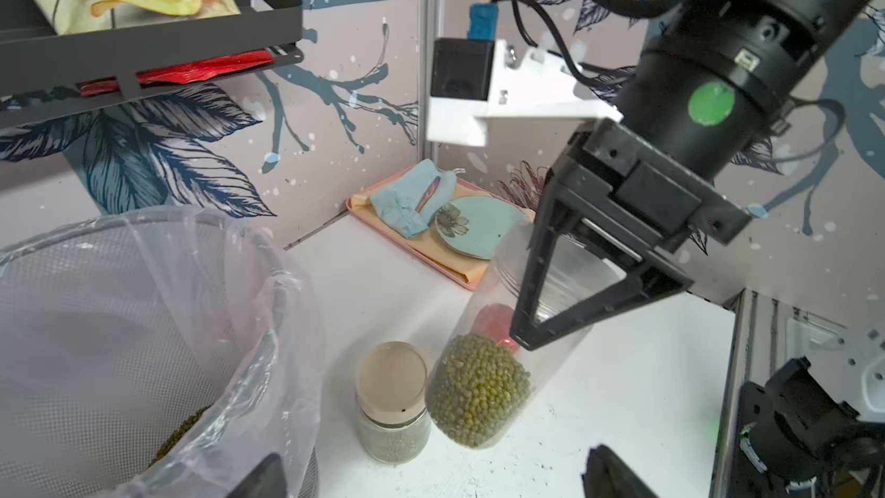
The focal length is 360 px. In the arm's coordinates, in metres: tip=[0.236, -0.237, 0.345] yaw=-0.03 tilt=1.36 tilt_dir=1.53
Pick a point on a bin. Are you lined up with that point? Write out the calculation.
Bin: at (90, 230)
Where the gripper would land, going straight down: below the image
Gap right in the image: about -0.261 m
Gap up in the image: about 0.187 m
Image right, in the arm's axes = (cos(yaw), sin(yaw)) = (cos(-0.03), sin(-0.03)) = (1.000, -0.030)
Image up, in the arm's axes = (-sin(yaw), cos(yaw)) = (0.030, 1.000)
Move = gap right * image right + gap up * image up = -0.261 * (1.000, -0.030) + 0.187 * (0.030, 1.000) = (-0.255, 0.195) m
New position = tip + move = (0.236, -0.237) + (-0.255, 0.195) = (-0.019, -0.042) m
Distance to move = sqrt((-0.255)^2 + 0.195^2) = 0.321 m
Lined up (within 0.02 m)? 0.321 >= 0.02, so no
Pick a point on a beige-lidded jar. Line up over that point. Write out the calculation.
Beige-lidded jar: at (392, 393)
Where the gripper would land, going straight down: below the image
Gap right in the image: about -0.032 m
Gap up in the image: about 0.156 m
Image right, in the arm's axes = (cos(yaw), sin(yaw)) = (cos(-0.03), sin(-0.03)) = (1.000, -0.030)
Image up, in the arm's axes = (-sin(yaw), cos(yaw)) = (0.030, 1.000)
Move = gap right * image right + gap up * image up = -0.032 * (1.000, -0.030) + 0.156 * (0.030, 1.000) = (-0.027, 0.157) m
New position = tip + move = (0.236, -0.237) + (-0.027, 0.157) = (0.209, -0.080) m
Distance to move = sqrt((-0.027)^2 + 0.157^2) = 0.159 m
Lined up before moving (within 0.02 m)? 0.159 >= 0.02, so no
